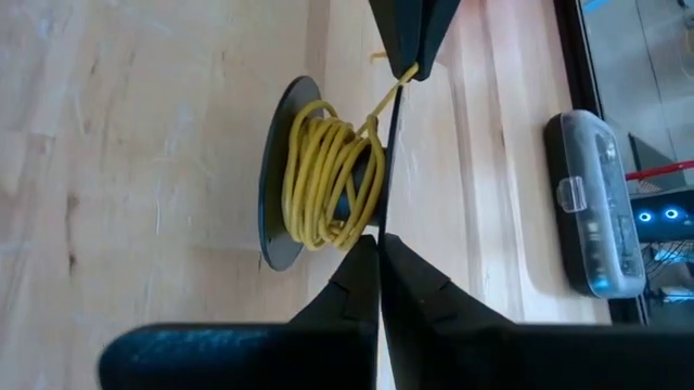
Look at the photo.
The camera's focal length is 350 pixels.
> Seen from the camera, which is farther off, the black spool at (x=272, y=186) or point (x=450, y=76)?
Point (x=450, y=76), by depth.
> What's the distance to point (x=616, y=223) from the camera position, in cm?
About 28.1 cm from the camera.
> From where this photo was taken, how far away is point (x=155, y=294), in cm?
Roughly 12.0 cm.
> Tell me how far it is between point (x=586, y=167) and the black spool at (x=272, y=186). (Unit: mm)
290 mm or so.
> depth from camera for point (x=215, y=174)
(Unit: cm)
14.0 cm or so.
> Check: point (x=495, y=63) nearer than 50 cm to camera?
yes
